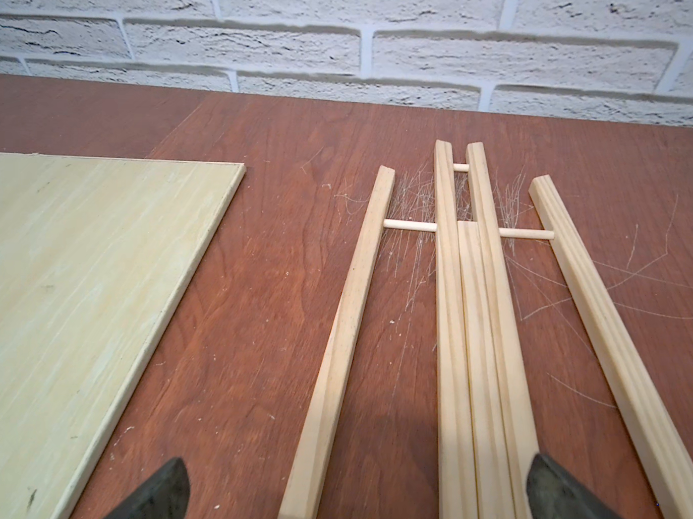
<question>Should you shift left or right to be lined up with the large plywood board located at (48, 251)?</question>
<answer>Left, no doubt.</answer>
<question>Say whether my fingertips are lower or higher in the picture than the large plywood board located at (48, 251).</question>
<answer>In the picture, the fingertips appear lower than the large plywood board located at (48, 251).</answer>
